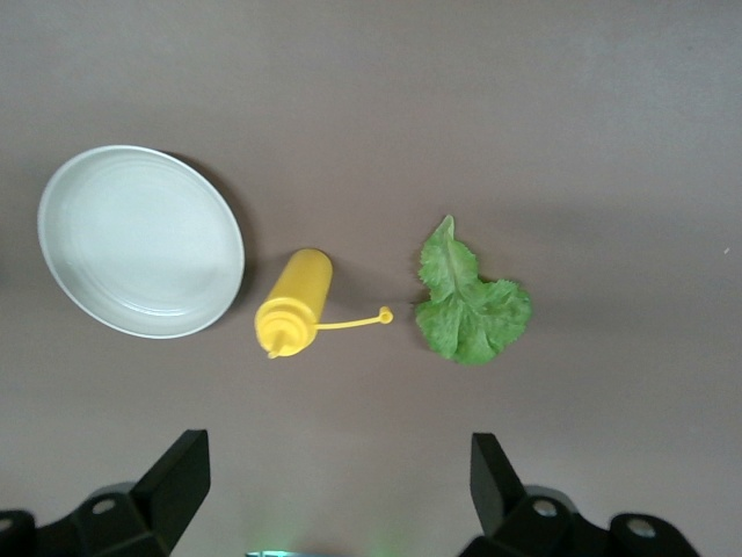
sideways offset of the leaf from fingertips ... right 0.116 m
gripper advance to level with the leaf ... 0.312 m
